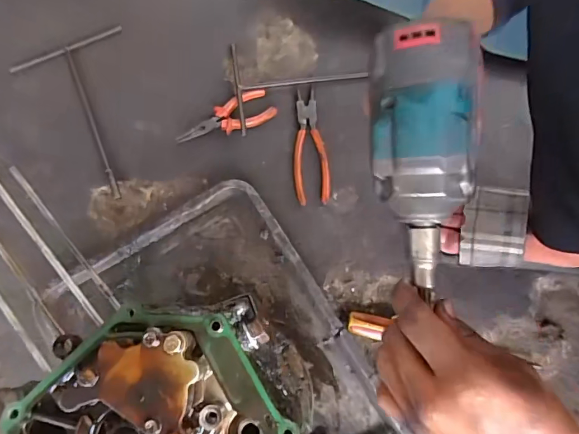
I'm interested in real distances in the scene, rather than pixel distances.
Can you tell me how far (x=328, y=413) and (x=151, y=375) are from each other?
1.189 ft

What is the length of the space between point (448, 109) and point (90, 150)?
0.572 meters

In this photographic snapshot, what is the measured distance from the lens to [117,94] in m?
0.657

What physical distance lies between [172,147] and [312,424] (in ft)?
1.489

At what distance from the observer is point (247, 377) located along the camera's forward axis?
0.867 feet

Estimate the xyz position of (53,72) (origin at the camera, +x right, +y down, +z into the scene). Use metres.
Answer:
(-0.386, -0.236, 0.670)

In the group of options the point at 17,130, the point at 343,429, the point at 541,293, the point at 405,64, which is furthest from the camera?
the point at 17,130

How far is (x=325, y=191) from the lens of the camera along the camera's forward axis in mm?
610

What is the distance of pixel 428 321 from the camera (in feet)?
0.771

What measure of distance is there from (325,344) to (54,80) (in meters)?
0.592

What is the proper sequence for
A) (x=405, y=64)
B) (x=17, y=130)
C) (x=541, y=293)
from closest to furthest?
(x=405, y=64), (x=541, y=293), (x=17, y=130)

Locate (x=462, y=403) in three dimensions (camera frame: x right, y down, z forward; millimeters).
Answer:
(88, 95, 213)

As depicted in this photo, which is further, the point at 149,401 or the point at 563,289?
the point at 563,289

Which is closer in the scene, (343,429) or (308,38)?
(343,429)

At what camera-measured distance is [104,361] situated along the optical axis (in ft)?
0.822

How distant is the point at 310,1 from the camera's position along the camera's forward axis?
0.657 m

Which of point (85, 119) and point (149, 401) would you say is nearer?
point (149, 401)

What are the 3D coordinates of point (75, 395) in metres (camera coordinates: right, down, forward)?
(-0.129, 0.107, 0.247)

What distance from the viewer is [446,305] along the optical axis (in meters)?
0.269

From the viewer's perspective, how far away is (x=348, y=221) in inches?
24.31

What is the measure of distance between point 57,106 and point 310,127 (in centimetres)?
40.3

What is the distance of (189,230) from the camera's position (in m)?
0.605
